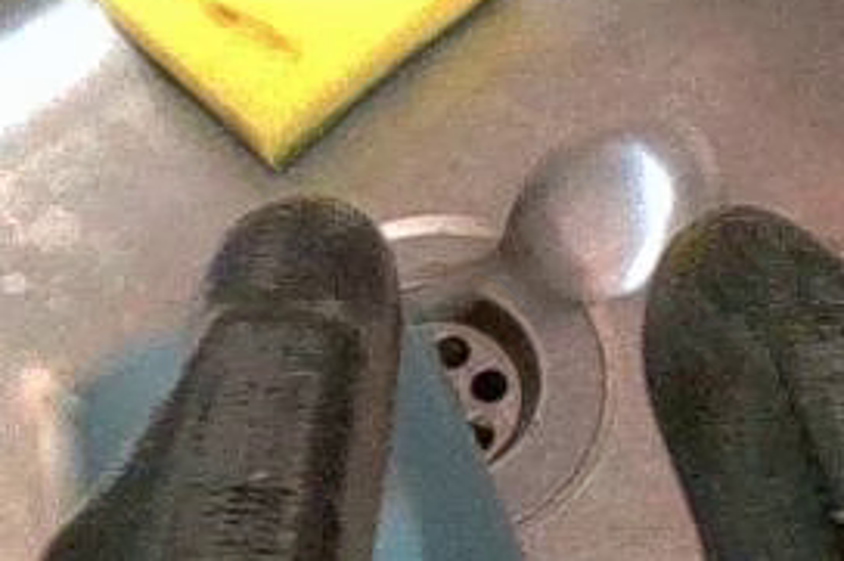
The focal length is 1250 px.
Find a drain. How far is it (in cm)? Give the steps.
Pixel: (516, 345)
Endpoints: (448, 218), (582, 473)
Span in pixels = sqrt((582 - 448)^2 + (473 - 218)^2) = 288 px
Actual span: about 7.2 cm
Depth = focal length * actual span / span in pixels = 1250 * 7.2 / 288 = 31.2 cm
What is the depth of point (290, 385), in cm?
7.2
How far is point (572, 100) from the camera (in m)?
0.332
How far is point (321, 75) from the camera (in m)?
0.319
